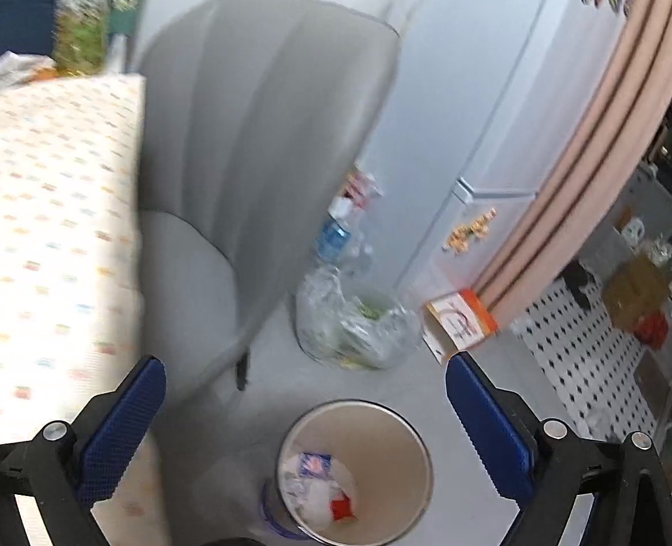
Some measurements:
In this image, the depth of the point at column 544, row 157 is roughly 0.9 meters.
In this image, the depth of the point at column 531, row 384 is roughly 1.3 meters.
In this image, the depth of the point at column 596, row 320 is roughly 1.8 meters.
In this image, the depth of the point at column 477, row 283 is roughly 1.3 meters.
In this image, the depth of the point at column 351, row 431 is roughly 0.6 meters.
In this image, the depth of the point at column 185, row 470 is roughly 0.7 meters.
